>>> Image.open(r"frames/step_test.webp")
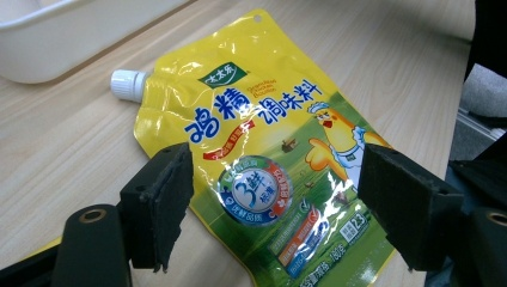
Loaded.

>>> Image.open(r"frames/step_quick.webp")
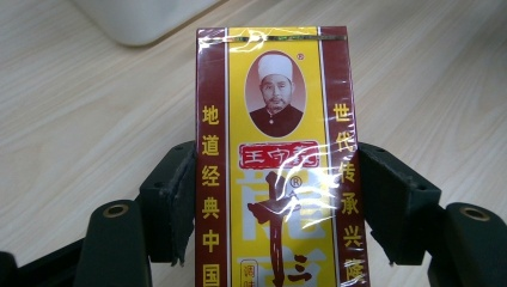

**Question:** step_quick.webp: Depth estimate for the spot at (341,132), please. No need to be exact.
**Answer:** roughly 8 centimeters

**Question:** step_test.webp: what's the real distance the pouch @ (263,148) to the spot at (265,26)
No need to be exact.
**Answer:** roughly 12 centimeters

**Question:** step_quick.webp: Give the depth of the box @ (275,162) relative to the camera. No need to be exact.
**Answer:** roughly 8 centimeters

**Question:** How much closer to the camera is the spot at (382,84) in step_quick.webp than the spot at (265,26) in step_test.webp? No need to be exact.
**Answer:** 3 centimeters

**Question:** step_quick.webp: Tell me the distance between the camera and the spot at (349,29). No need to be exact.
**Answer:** roughly 21 centimeters

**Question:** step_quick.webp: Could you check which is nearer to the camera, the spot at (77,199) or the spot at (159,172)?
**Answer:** the spot at (159,172)

